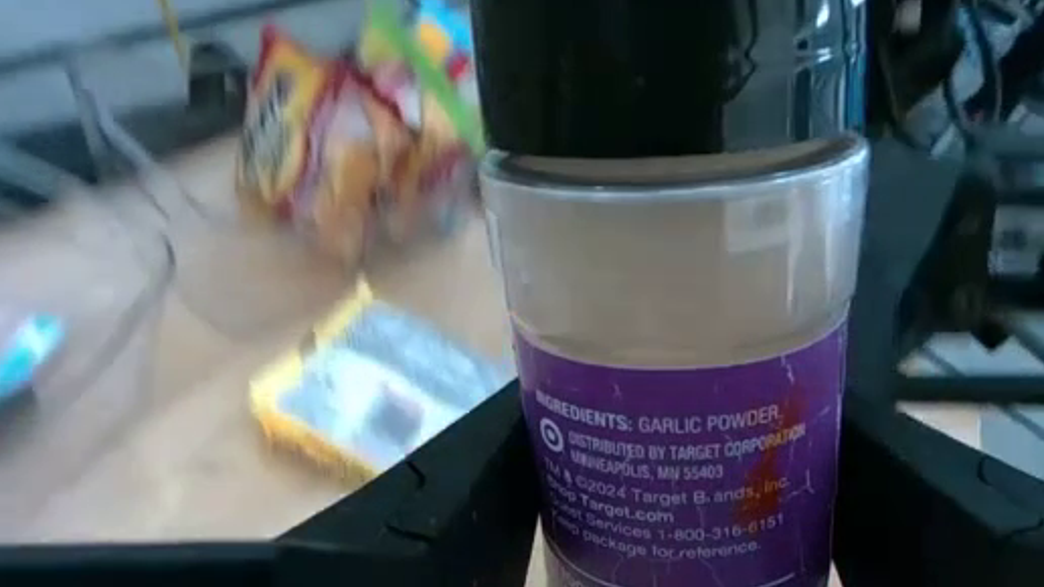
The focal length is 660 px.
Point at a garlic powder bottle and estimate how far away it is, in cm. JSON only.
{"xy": [672, 296], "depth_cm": 6.5}
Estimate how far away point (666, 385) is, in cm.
6.9
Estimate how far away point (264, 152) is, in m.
0.44
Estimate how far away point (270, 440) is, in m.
0.37
